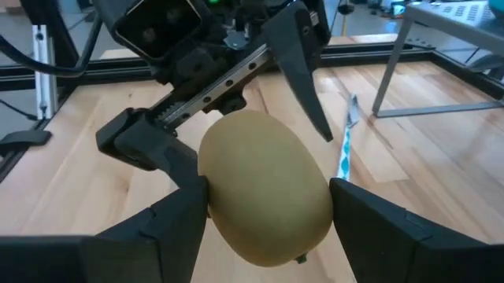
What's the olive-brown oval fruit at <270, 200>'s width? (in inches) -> Approximately 1.8 in
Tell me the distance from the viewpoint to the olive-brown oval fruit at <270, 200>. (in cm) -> Approximately 8.7 cm
